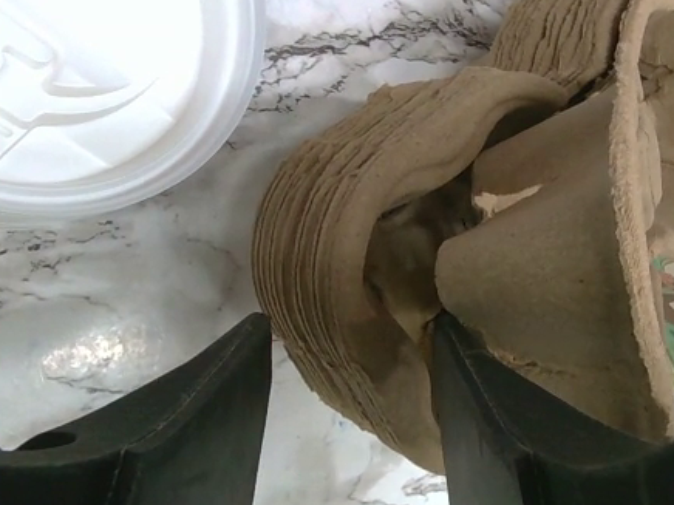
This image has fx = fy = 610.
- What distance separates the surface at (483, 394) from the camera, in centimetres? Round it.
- 9 cm.
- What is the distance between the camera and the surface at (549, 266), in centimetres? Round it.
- 12 cm.
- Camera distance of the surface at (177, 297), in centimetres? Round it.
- 21 cm.
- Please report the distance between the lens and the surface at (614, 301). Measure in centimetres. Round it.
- 11 cm.
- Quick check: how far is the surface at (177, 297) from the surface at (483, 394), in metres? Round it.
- 0.14 m.
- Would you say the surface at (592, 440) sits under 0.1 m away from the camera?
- Yes.
